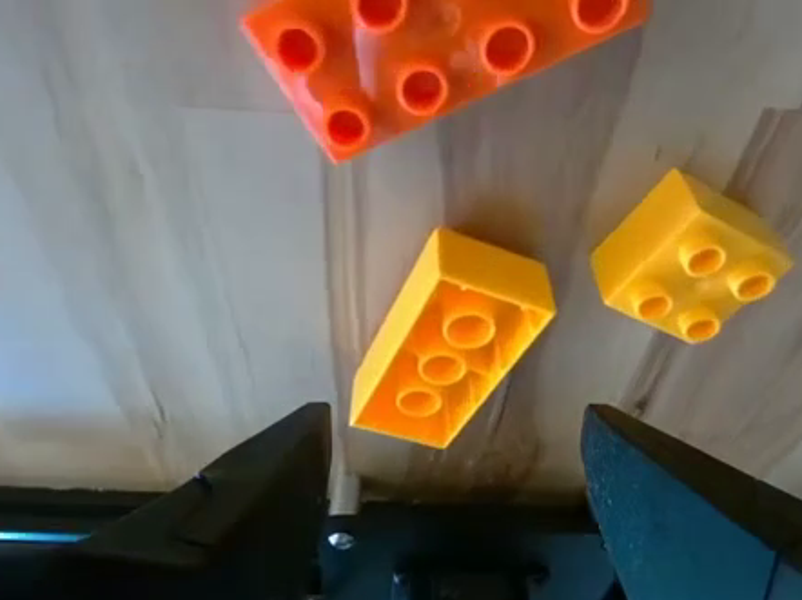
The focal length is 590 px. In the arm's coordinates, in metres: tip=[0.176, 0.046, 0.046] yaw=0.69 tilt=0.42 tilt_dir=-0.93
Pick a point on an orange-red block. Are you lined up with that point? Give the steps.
Orange-red block: at (438, 53)
Going straight down, the gripper lands at: (461, 295)
Gap right in the image ≈ -0.007 m
Gap up in the image ≈ 0.055 m
Image right, in the arm's axes = (cos(yaw), sin(yaw)) = (cos(0.69), sin(0.69)) = (0.771, 0.637)
Image up, in the arm's axes = (-sin(yaw), cos(yaw)) = (-0.637, 0.771)
Move = gap right × image right + gap up × image up = -0.007 × (0.771, 0.637) + 0.055 × (-0.637, 0.771) = (-0.040, 0.038) m
New position = tip + move = (0.176, 0.046) + (-0.040, 0.038) = (0.136, 0.084) m
Distance to move = √((-0.040)² + 0.038²) = 0.055 m
Lined up (within 0.02 m)? 0.055 ≥ 0.02, so no
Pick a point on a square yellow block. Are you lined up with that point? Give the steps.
Square yellow block: at (692, 258)
Going straight down, the gripper lands at: (461, 295)
Gap right in the image ≈ 0.051 m
Gap up in the image ≈ 0.010 m
Image right, in the arm's axes = (cos(yaw), sin(yaw)) = (cos(0.69), sin(0.69)) = (0.771, 0.637)
Image up, in the arm's axes = (-sin(yaw), cos(yaw)) = (-0.637, 0.771)
Move = gap right × image right + gap up × image up = 0.051 × (0.771, 0.637) + 0.010 × (-0.637, 0.771) = (0.033, 0.040) m
New position = tip + move = (0.176, 0.046) + (0.033, 0.040) = (0.209, 0.086) m
Distance to move = √(0.033² + 0.040²) = 0.052 m
Lined up (within 0.02 m)? 0.052 ≥ 0.02, so no
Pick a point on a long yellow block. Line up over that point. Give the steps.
Long yellow block: at (447, 339)
Going straight down, the gripper lands at: (461, 295)
Gap right in the image ≈ -0.004 m
Gap up in the image ≈ -0.012 m
Image right, in the arm's axes = (cos(yaw), sin(yaw)) = (cos(0.69), sin(0.69)) = (0.771, 0.637)
Image up, in the arm's axes = (-sin(yaw), cos(yaw)) = (-0.637, 0.771)
Move = gap right × image right + gap up × image up = -0.004 × (0.771, 0.637) + (-0.012) × (-0.637, 0.771) = (0.005, -0.012) m
New position = tip + move = (0.176, 0.046) + (0.005, -0.012) = (0.181, 0.034) m
Distance to move = √(0.005² + (-0.012)²) = 0.013 m
Lined up already (within 0.02 m)? 0.013 < 0.02, so yes
